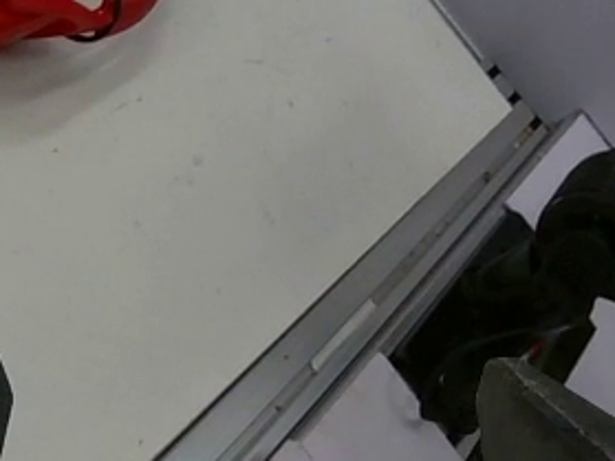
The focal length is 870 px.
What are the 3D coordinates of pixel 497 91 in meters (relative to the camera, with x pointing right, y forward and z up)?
(0.160, 0.748, 0.117)

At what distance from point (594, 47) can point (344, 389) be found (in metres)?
0.444

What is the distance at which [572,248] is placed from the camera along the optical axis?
0.494 m

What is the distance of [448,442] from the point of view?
521 mm

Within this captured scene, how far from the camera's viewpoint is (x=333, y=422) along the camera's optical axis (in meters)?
0.473

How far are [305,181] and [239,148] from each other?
0.162 ft

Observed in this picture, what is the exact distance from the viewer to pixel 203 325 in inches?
17.82

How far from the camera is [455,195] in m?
0.659

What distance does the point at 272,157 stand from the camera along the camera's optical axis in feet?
1.778

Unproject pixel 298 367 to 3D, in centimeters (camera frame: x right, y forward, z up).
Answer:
(-0.5, 48.3, -7.7)

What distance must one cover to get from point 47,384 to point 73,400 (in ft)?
0.046

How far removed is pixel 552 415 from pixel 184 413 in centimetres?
32.9

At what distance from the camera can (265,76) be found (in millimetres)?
575

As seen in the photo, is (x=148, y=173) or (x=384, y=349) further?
(x=384, y=349)

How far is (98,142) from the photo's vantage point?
0.466 meters

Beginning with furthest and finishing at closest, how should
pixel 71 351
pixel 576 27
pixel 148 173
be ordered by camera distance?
1. pixel 576 27
2. pixel 148 173
3. pixel 71 351

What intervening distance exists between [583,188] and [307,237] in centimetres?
16.2

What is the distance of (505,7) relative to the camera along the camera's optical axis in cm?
79.8

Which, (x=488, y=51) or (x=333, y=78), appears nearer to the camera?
(x=333, y=78)

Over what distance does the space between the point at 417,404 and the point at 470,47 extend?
40.7 centimetres

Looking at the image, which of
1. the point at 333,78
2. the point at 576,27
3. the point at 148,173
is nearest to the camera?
the point at 148,173

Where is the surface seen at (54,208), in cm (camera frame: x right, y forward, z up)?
(-12.7, 43.0, 1.1)

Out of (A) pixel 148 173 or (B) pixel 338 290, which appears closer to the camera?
(A) pixel 148 173
